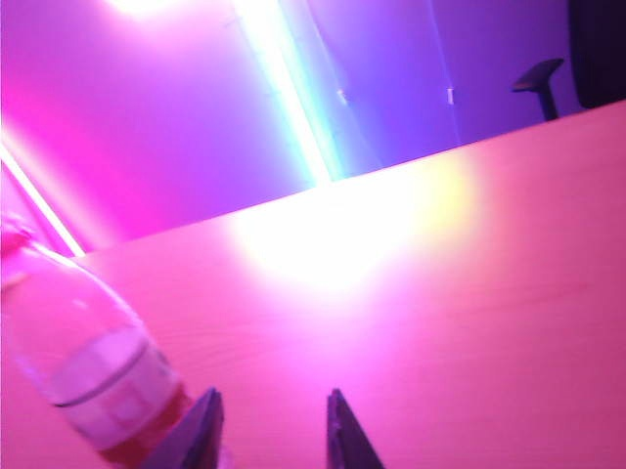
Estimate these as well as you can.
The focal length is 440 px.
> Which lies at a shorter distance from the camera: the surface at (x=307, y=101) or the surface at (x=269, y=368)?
The surface at (x=269, y=368).
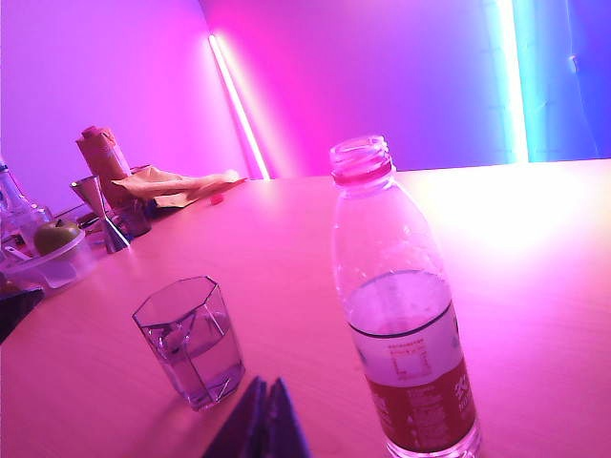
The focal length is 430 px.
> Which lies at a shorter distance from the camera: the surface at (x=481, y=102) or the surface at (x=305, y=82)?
The surface at (x=481, y=102).
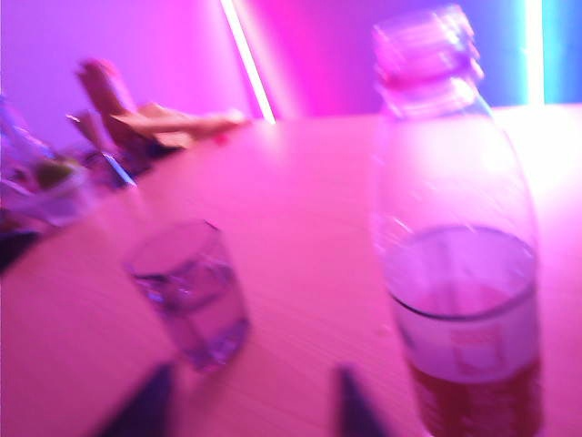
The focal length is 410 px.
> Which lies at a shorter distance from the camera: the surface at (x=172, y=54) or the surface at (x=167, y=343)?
The surface at (x=167, y=343).
